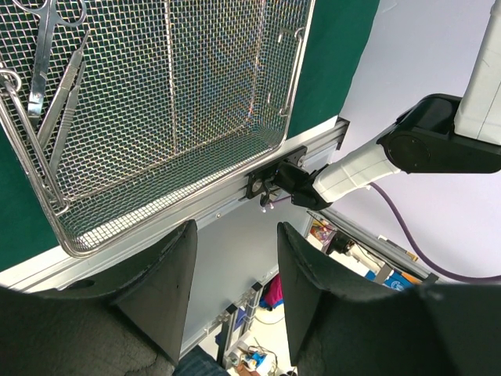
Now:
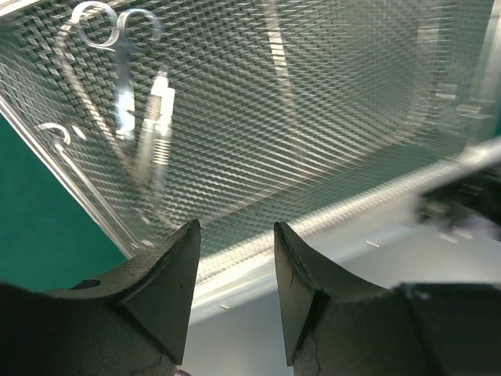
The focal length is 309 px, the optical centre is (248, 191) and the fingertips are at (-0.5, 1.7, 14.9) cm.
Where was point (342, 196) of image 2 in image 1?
[198, 173]
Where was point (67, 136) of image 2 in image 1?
[18, 84]
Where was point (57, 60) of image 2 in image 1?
out of view
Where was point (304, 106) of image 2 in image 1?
[181, 95]
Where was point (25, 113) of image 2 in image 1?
out of view
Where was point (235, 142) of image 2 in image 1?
[127, 117]
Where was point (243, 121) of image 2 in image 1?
[136, 99]
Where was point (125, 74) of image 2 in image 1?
[48, 43]
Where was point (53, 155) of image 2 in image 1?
[3, 98]
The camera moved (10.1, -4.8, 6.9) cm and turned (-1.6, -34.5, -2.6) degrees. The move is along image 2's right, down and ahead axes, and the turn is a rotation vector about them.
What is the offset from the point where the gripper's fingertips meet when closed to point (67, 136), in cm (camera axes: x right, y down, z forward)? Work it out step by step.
Match in image 1: (18, 84)
Lens distortion: small
Without the rotation = (18, 84) rotated by (1.6, 34.5, 2.6) degrees = (239, 91)
Disparity in x = 239 - 67 = 172 px
Pixels from centre = 239 - 248 = -9 px
Depth = (focal length × move right - pixels from centre × move ahead) / disparity = (309 × 10.1 - (-9) × 6.9) / 172 = (3120.9 - (-62.1)) / 172 = 3183 / 172 = 18.5 cm
Right of the camera ≈ -11.0 cm
Down from the camera ≈ -3.3 cm
Offset = (right, down, depth) - fingertips = (-11.0, -3.3, 18.5) - (-0.5, 1.7, 14.9) = (-10.5, -5.0, 3.6) cm
Between the fingers? no
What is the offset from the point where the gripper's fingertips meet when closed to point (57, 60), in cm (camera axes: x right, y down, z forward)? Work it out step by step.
Match in image 1: out of view, so can't triangulate
Estimated depth ≈ 20.9 cm
Right of the camera ≈ -13.1 cm
Down from the camera ≈ -9.0 cm
Offset = (right, down, depth) - fingertips = (-13.1, -9.0, 20.9) - (-0.5, 1.7, 14.9) = (-12.6, -10.7, 6.0) cm
Between the fingers? no
